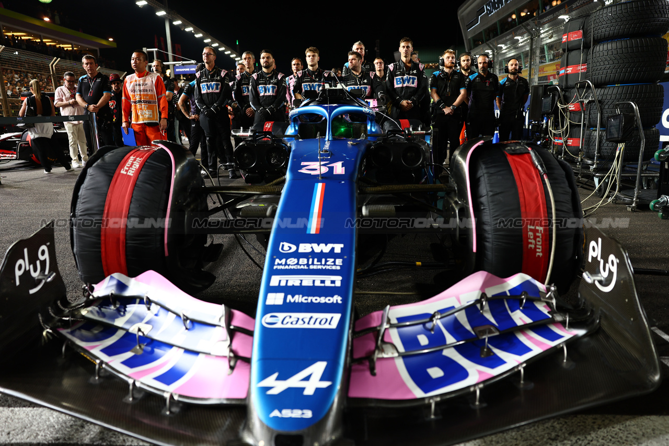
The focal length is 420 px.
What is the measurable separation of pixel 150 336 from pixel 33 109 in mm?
9130

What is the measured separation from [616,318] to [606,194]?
12.9 feet

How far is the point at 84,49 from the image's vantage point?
30281mm

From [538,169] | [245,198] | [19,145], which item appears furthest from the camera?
[19,145]

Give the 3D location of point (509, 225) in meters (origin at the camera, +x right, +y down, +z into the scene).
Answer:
(0.83, 0.01, 1.99)

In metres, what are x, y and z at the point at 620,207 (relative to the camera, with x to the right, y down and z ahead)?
(3.34, -0.18, 4.88)

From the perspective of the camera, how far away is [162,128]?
5914 mm

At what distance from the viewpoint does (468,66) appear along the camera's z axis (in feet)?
24.0

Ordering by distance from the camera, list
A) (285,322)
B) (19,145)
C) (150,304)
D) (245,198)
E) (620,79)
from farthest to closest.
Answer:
(19,145) > (620,79) > (245,198) > (150,304) > (285,322)

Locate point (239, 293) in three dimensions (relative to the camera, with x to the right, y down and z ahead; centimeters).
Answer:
(-62, 46, 274)

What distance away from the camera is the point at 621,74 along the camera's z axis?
5.58 metres

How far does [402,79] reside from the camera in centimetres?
667

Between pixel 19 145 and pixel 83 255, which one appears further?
pixel 19 145

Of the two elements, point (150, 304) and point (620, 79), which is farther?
point (620, 79)

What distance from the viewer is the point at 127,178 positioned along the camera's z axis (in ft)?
7.03

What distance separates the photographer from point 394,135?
3174 millimetres

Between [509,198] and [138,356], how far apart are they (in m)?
1.75

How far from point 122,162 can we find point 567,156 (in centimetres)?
734

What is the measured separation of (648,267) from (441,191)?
186cm

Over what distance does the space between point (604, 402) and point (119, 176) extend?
2.26 m

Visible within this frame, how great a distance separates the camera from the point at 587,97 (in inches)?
244

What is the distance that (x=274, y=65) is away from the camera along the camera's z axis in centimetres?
725
